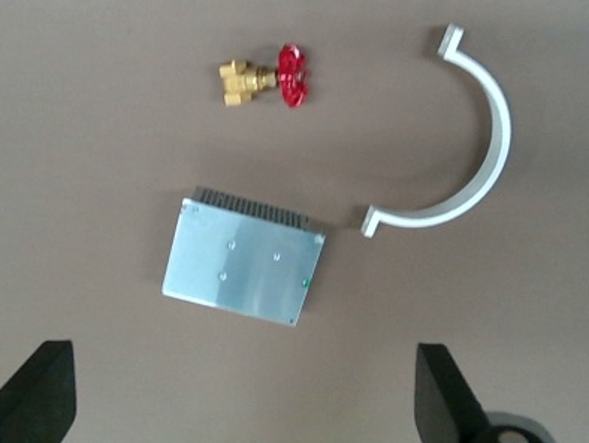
From the viewpoint of someone looking back toward the camera, is the white curved bracket on their right or left?
Left
A person faces the camera. To push the white curved bracket toward the red handwheel, which way should they slide it, their right or left?
Right
